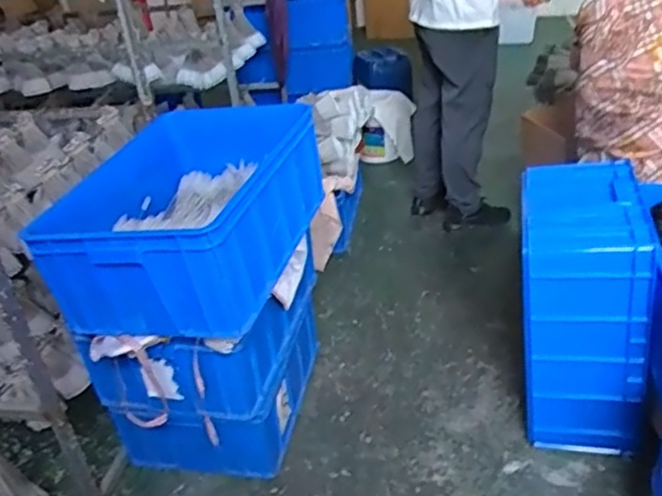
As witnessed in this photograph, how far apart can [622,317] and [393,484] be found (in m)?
0.619

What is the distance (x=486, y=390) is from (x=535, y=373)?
0.311 metres

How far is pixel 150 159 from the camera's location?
1.468 m

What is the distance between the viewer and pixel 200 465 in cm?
150.1

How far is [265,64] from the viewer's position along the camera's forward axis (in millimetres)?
2591

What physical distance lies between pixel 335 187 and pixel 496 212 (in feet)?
1.988

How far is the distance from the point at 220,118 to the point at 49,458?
0.929m

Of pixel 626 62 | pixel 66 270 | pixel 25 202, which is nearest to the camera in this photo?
pixel 66 270

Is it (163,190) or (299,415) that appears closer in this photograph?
(163,190)

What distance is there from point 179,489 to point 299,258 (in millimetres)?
594

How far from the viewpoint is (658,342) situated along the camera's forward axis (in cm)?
125.0

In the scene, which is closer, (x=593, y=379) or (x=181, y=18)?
(x=593, y=379)

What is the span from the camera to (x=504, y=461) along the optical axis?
4.883 feet

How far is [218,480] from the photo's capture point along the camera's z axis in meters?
1.491

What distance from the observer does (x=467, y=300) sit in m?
2.013

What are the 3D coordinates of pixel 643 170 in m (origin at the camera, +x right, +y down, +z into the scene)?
(0.716, -0.178, 1.482)

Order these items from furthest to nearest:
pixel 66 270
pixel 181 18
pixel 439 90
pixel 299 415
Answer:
pixel 181 18, pixel 439 90, pixel 299 415, pixel 66 270

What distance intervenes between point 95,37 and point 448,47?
1175 mm

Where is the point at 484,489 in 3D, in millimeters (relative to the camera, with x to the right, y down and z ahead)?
(341, 538, 1435)

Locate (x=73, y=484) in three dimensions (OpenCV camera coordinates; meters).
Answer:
(-0.591, 0.543, 1.483)

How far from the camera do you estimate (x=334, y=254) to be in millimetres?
2197

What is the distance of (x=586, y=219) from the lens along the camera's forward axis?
129.5 centimetres

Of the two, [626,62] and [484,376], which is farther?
[484,376]
